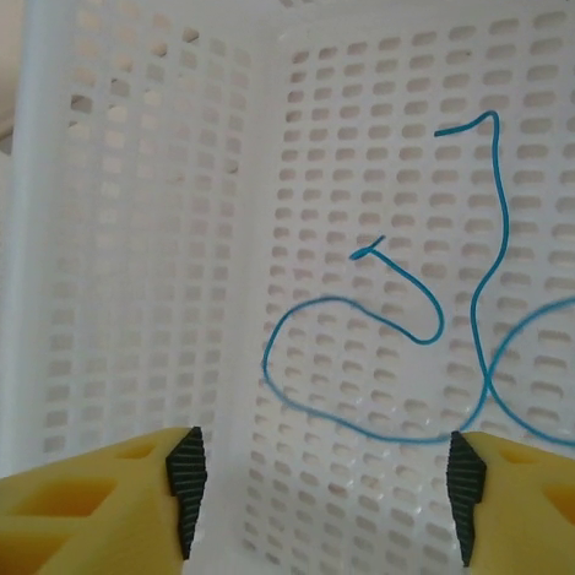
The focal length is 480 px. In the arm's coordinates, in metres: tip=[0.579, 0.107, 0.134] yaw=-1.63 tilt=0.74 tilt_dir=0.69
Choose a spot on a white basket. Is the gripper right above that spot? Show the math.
White basket: pixel (217, 139)
Going straight down, the gripper lands at: (474, 380)
Error right in the image ≈ -0.110 m
Error up in the image ≈ 0.106 m
Image right, in the arm's axes = (cos(yaw), sin(yaw)) = (cos(-1.63), sin(-1.63)) = (-0.059, -0.998)
Image up, in the arm's axes = (-sin(yaw), cos(yaw)) = (0.998, -0.059)
Move = error right · image right + error up · image up = -0.110 · (-0.059, -0.998) + 0.106 · (0.998, -0.059) = (0.112, 0.104) m
Goal = tip + move = (0.579, 0.107) + (0.112, 0.104) = (0.691, 0.211) m
Distance to move = √(0.112² + 0.104²) = 0.153 m
Lined up (within 0.02 m)? 0.153 ≥ 0.02, so no
